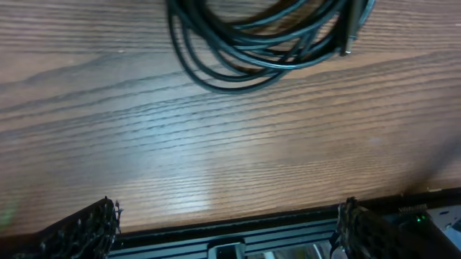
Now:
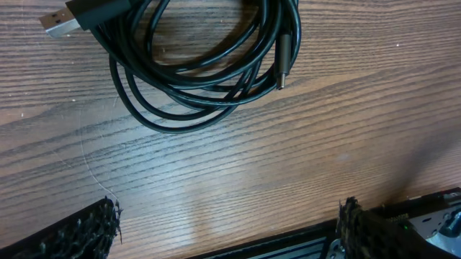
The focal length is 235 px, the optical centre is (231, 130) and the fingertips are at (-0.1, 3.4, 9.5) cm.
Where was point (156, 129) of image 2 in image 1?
[208, 87]
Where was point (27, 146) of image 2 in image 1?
[71, 94]
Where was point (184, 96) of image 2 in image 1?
[241, 55]
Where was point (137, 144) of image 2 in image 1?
[176, 104]
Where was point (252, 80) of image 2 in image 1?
[309, 46]
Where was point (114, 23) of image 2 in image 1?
out of view
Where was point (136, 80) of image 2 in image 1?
[192, 36]
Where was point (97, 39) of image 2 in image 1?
out of view
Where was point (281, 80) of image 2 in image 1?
[346, 45]
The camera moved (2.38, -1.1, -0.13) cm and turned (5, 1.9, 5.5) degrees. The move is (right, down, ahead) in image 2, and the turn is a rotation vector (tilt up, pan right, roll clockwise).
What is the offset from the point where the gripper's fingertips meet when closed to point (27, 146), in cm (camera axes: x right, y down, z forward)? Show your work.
Same point in image 1: (71, 94)
Lens distortion: small
Without the rotation = (71, 94) rotated by (-5, -1.9, -5.5) degrees = (59, 130)
Disparity in x = 59 - 27 = 32 px
Pixels from centre = 59 - 231 = -172 px
Depth = (focal length * move right - pixels from centre * move ahead) / disparity = (235 * 2.38 - (-172) * (-0.13)) / 32 = (559.3 - 22.36) / 32 = 536.94 / 32 = 16.8 cm
Right of the camera ~ -14.8 cm
Down from the camera ~ 1.2 cm
From the fingertips = (right, down, depth) - fingertips = (-14.8, 1.2, 16.8) - (-0.1, 3.4, 9.5) = (-14.7, -2.2, 7.3) cm
Would the fingertips close on that exact spot? no
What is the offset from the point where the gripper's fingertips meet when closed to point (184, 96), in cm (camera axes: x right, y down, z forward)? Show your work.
Same point in image 1: (241, 55)
Lens distortion: small
Without the rotation = (241, 55) rotated by (-5, -1.9, -5.5) degrees = (227, 77)
Disparity in x = 227 - 184 = 43 px
Pixels from centre = 227 - 231 = -4 px
Depth = (focal length * move right - pixels from centre * move ahead) / disparity = (235 * 2.38 - (-4) * (-0.13)) / 43 = (559.3 - 0.52) / 43 = 558.78 / 43 = 13.0 cm
Right of the camera = (x - centre x) * depth / focal length = (184 - 231) * 13.0 / 235 = -2.6 cm
Down from the camera = (y - centre y) * depth / focal length = (96 - 130) * 13.0 / 235 = -1.9 cm
From the fingertips = (right, down, depth) - fingertips = (-2.6, -1.9, 13.0) - (-0.1, 3.4, 9.5) = (-2.5, -5.3, 3.5) cm
Would the fingertips close on that exact spot? no
